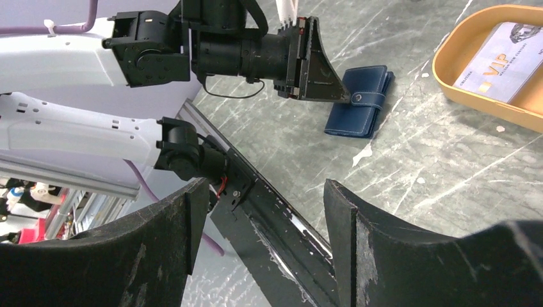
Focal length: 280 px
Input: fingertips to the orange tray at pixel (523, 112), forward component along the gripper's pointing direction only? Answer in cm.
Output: 10.8 centimetres
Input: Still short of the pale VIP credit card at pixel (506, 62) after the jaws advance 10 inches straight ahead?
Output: No
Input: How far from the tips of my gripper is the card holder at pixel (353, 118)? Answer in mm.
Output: 269 millimetres
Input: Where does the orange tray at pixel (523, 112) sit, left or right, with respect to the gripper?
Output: Right
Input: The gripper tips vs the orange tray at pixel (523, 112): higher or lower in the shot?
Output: Lower
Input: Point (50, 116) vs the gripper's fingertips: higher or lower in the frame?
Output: Higher
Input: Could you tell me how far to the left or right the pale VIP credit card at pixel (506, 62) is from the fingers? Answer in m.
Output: 0.242 metres right
